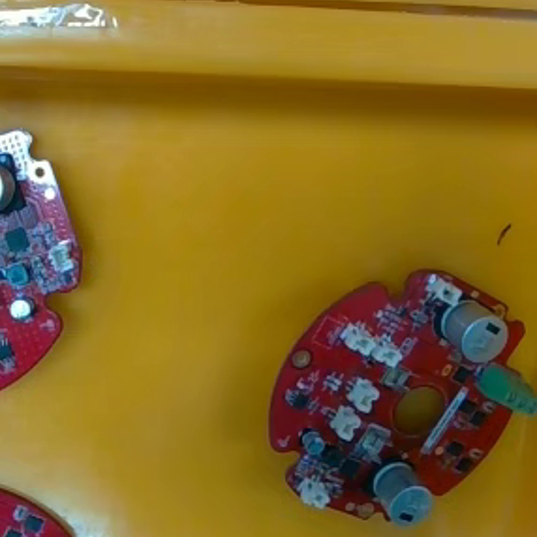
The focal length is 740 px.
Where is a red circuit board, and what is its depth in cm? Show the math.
Pixel: (402, 342)
Edge pixels: (338, 508), (454, 277)
Apparent size = √((454 - 338)² + (508 - 277)²) = 258 px
True size ≈ 9.1 cm
Distance = focal length · true size / apparent size = 740 · 9.1 / 258 = 26.1 cm
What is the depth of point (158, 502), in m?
0.262
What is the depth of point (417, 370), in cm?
24.6
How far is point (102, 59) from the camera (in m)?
0.160
